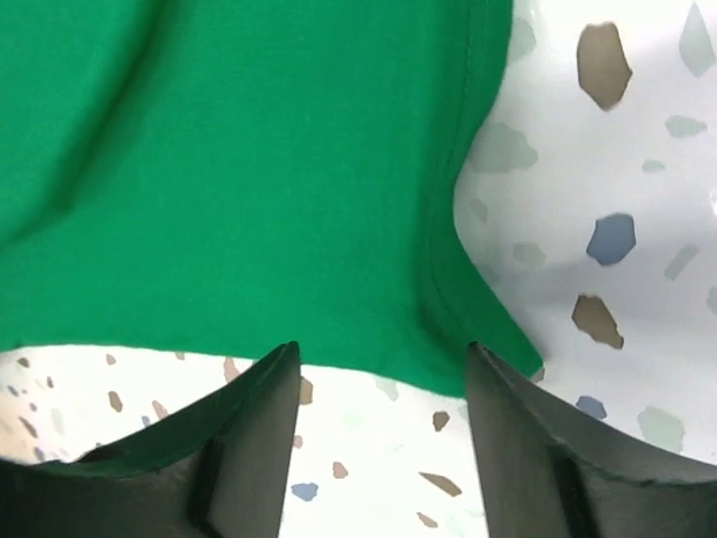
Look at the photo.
Which sits further from the lens, the spot at pixel column 578, row 479 or the spot at pixel column 646, row 436?
spot at pixel column 646, row 436
Which sits further from the lens, the spot at pixel column 422, row 507 or the spot at pixel column 348, row 109?
spot at pixel column 422, row 507
Looking at this photo, is the spot at pixel column 458, row 200 or the spot at pixel column 298, row 452 farther from where the picture was taken?
spot at pixel column 298, row 452
So how far away from us is the spot at pixel column 566, row 363 in this picture, in centimeters? No need to be exact.
16
I need the actual distance from the spot at pixel column 298, row 452 to the spot at pixel column 458, row 200, not the on-screen one. (Unit: centimeters) No need to be exact.
15
